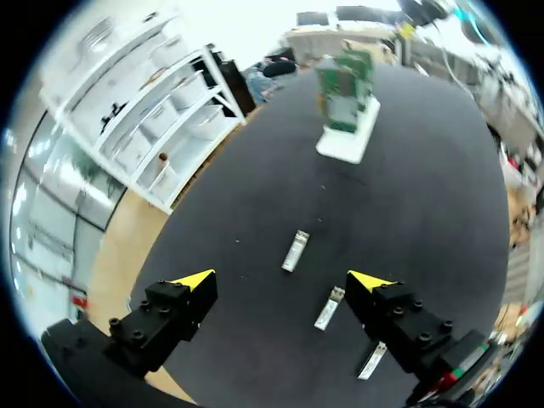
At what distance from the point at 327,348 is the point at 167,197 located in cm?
158.9

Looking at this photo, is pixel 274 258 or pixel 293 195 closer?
pixel 274 258

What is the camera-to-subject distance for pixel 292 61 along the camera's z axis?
1.139m

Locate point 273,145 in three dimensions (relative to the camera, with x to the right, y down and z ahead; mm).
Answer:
(-15, -129, 358)

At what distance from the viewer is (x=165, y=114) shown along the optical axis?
100.2 centimetres

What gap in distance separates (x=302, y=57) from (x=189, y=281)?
356.1cm

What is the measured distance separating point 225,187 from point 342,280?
0.876 feet

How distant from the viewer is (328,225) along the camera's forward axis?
24.5cm

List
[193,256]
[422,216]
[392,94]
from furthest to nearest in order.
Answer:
[392,94]
[193,256]
[422,216]

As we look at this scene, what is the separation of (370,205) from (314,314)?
0.563 ft

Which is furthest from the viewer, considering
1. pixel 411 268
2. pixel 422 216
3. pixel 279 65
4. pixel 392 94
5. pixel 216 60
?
pixel 216 60

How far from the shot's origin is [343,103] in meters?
0.226

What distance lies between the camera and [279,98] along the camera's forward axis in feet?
1.518

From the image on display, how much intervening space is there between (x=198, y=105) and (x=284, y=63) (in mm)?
804

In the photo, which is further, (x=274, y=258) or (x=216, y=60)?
(x=216, y=60)

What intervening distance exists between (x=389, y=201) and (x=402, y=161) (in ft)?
0.299

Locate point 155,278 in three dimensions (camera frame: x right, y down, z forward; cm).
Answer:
(-26.5, 15.0, 28.9)

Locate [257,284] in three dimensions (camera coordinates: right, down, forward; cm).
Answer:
(-3.1, 10.8, 23.4)

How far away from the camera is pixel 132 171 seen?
983mm

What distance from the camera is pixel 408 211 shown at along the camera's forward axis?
0.215m

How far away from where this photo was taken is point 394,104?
329mm

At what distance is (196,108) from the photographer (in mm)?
1198

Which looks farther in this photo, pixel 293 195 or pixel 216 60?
pixel 216 60
